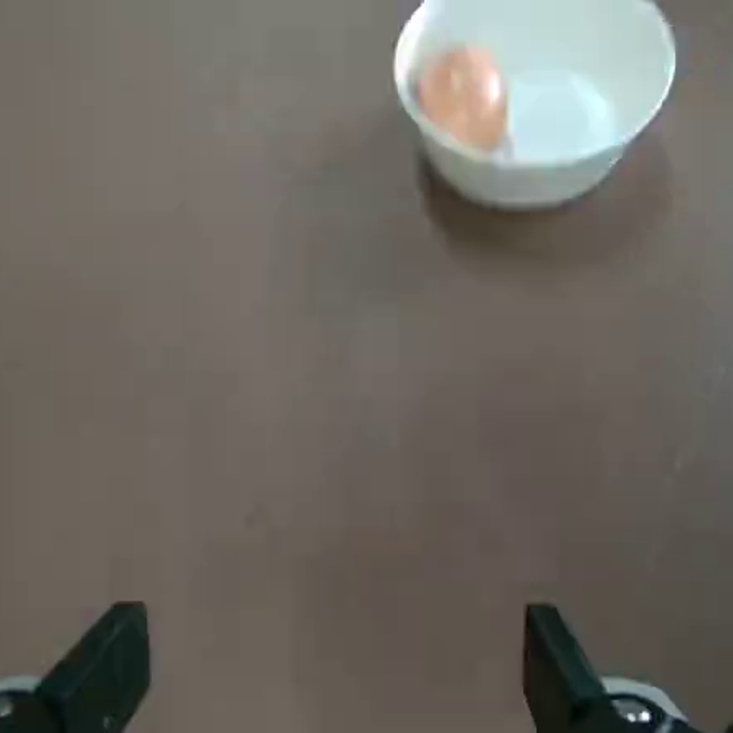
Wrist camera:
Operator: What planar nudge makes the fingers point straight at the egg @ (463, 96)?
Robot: 4.7 cm right, 17.6 cm up
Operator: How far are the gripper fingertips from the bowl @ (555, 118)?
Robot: approximately 27.8 cm
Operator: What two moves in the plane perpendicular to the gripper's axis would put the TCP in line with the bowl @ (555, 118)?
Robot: 9.7 cm right, 17.4 cm up
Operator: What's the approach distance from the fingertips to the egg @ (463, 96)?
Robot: approximately 16.8 cm
